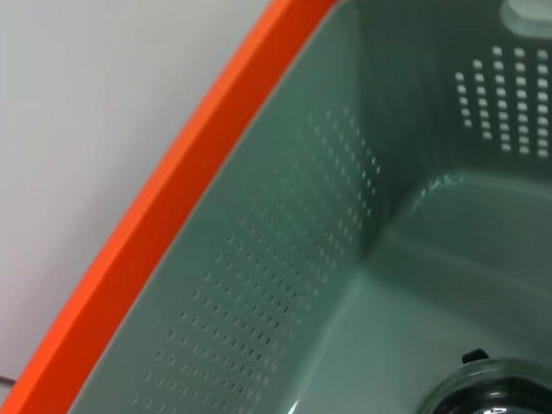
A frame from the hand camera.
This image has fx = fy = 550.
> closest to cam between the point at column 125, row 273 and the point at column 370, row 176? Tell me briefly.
I'd say the point at column 125, row 273.
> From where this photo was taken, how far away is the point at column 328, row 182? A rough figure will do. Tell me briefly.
Close to 12 in.
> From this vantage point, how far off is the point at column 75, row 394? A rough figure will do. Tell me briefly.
Somewhere near 9 in.
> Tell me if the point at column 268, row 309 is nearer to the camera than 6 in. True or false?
false
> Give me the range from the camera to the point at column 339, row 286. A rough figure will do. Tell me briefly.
Roughly 14 in from the viewpoint.
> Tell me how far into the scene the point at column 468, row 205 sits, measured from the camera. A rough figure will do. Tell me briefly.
I'd estimate 14 in.
